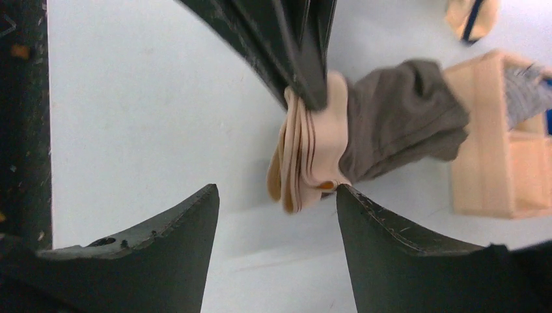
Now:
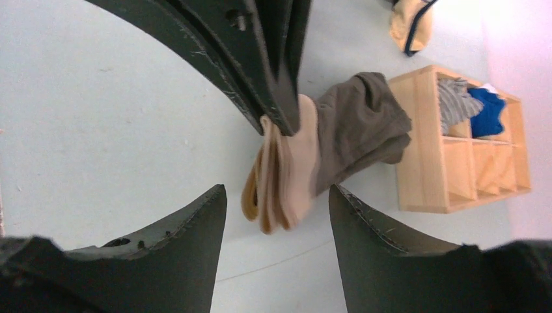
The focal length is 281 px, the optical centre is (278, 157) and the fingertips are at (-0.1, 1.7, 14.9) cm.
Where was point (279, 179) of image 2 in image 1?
[301, 158]
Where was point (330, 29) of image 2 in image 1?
[376, 15]
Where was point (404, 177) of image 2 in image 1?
[459, 177]
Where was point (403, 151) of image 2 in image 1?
[458, 147]
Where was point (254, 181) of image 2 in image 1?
[278, 159]
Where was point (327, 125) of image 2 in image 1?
[364, 109]
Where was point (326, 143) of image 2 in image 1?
[362, 127]
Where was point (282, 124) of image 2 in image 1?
[305, 95]
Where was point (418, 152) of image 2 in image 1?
[477, 149]
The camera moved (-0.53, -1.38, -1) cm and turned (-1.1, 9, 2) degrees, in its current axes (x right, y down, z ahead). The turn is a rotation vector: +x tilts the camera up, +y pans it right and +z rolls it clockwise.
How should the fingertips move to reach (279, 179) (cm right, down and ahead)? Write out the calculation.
Same point in image 1: (301, 158)
Lens distortion: small
With the camera's turn undone = (301, 158) rotated by (1.1, -9, -2) degrees = (257, 153)
Shift in y = 153 - 179 = -26 px
Pixels from centre = 153 - 157 = -4 px
Depth = (focal length × move down - pixels from centre × move ahead) / shift = (281 × (-1.38) - (-4) × (-1)) / (-26) = (-387.78 - 4) / (-26) = -391.78 / (-26) = 15.1 cm
Right of the camera = (x - centre x) × depth / focal length = (279 - 278) × 15.1 / 281 = 0.1 cm
Down from the camera = (y - centre y) × depth / focal length = (179 - 157) × 15.1 / 281 = 1.2 cm
From the fingertips = (right, down, depth) - fingertips = (0.1, 1.2, 15.1) - (-0.1, 1.7, 14.9) = (0.2, -0.5, 0.2) cm
If I closed now, would that point be between the fingertips? maybe
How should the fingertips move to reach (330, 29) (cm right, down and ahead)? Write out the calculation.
Same point in image 1: (376, 15)
Lens distortion: small
With the camera's turn undone = (376, 15) rotated by (1.1, -9, -2) degrees = (325, 11)
Shift in y = 11 - 29 = -18 px
Pixels from centre = 11 - 157 = -146 px
Depth = (focal length × move down - pixels from centre × move ahead) / shift = (281 × (-1.38) - (-146) × (-1)) / (-18) = (-387.78 - 146) / (-18) = -533.78 / (-18) = 29.7 cm
Right of the camera ≈ 5.5 cm
Down from the camera ≈ -13.7 cm
From the fingertips = (right, down, depth) - fingertips = (5.5, -13.7, 29.7) - (-0.1, 1.7, 14.9) = (5.6, -15.4, 14.8) cm
If I closed now, would that point be between the fingertips? no
